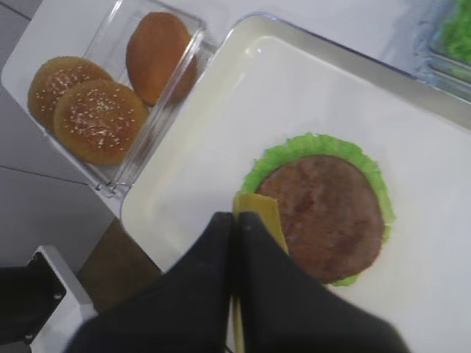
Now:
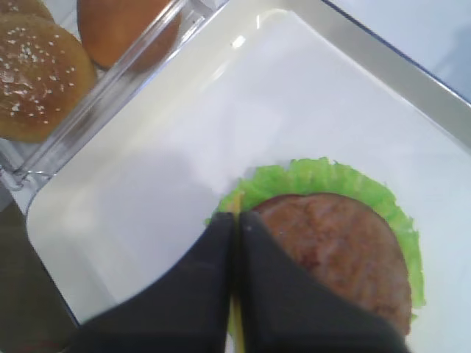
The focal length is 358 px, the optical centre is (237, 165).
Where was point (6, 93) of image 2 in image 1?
[93, 134]
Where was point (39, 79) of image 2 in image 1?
[112, 120]
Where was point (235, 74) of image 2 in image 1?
[242, 89]
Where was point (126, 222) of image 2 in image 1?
[185, 209]
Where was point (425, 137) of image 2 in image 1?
[384, 103]
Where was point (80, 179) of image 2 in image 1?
[149, 185]
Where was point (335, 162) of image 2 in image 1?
[317, 134]
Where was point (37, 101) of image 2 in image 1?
[113, 135]
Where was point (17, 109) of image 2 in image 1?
[102, 143]
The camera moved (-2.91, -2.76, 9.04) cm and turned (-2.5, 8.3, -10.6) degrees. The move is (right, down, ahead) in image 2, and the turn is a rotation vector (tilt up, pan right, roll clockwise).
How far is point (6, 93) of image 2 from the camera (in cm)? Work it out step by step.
In image 1: (93, 134)
Lens distortion: small
Corrected for the turn = (93, 134) rotated by (2.5, -8.3, 10.6) degrees = (38, 82)
Parallax in x = 38 - 6 = 32 px
Pixels from centre = 38 - 237 = -199 px
Depth = (focal length * move right - pixels from centre * move ahead) / parallax = (358 * (-2.91) - (-199) * 9.04) / 32 = (-1041.78 - (-1798.96)) / 32 = 757.18 / 32 = 23.7 cm
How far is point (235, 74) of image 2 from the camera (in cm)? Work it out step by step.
In image 1: (242, 89)
Lens distortion: small
Corrected for the turn = (242, 89) rotated by (2.5, -8.3, 10.6) degrees = (206, 70)
Parallax in x = 206 - 235 = -29 px
Pixels from centre = 206 - 237 = -31 px
Depth = (focal length * move right - pixels from centre * move ahead) / parallax = (358 * (-2.91) - (-31) * 9.04) / (-29) = (-1041.78 - (-280.24)) / (-29) = -761.54 / (-29) = 26.3 cm
